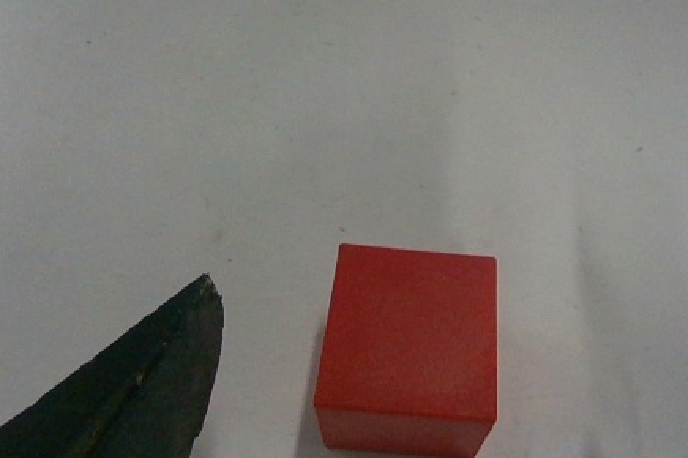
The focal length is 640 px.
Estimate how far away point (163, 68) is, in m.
0.216
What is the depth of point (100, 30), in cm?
22.5
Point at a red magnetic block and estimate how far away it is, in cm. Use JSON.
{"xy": [406, 378], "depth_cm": 11.7}
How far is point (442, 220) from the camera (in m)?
0.186
